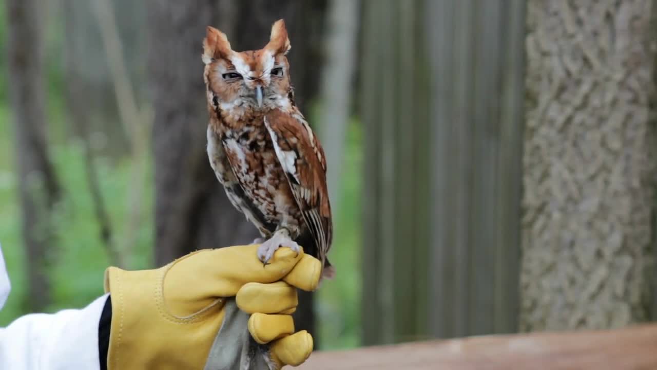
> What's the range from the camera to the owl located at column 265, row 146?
Roughly 695 millimetres.
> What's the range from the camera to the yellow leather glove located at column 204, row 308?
Roughly 715 millimetres.
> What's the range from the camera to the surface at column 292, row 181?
Roughly 697 millimetres.
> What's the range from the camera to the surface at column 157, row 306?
Roughly 712 millimetres.
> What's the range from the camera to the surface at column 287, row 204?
Roughly 711 millimetres.
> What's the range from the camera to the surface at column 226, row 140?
Roughly 699 millimetres.
